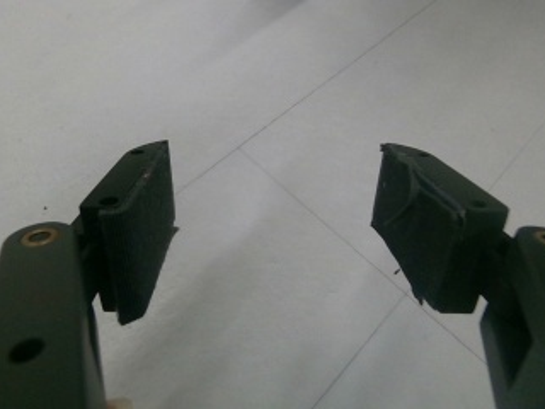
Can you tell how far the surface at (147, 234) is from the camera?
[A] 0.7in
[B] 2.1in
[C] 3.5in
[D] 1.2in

C

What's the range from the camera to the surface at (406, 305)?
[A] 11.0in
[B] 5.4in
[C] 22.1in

B

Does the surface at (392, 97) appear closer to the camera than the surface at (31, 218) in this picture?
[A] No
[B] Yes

A

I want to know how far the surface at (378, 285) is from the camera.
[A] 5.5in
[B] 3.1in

A

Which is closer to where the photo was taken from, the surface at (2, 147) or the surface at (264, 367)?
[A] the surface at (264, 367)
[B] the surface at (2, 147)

A

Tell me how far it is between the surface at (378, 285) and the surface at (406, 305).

0.5in

